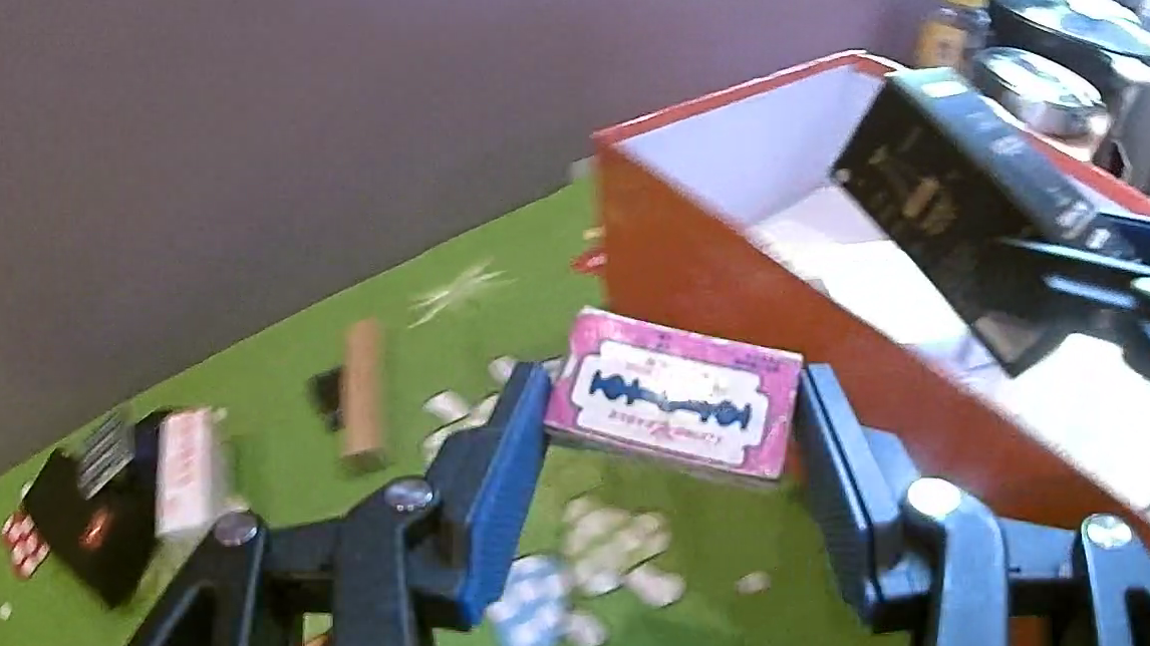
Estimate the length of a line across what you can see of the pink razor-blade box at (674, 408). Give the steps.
Actual span ~ 2.7 cm
Opposite edges: (663, 459), (691, 332)
Apparent span = sqrt((691 - 663)**2 + (459 - 332)**2) = 130 px
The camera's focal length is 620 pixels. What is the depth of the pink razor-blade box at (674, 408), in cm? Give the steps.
Distance = focal length * actual span / apparent span = 620 * 2.7 / 130 = 12.9 cm
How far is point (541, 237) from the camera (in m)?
0.432
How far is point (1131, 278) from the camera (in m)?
0.142
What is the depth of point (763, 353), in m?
0.128
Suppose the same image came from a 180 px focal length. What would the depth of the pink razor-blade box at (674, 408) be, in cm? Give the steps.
Distance = focal length * actual span / apparent span = 180 * 2.7 / 130 = 3.7 cm
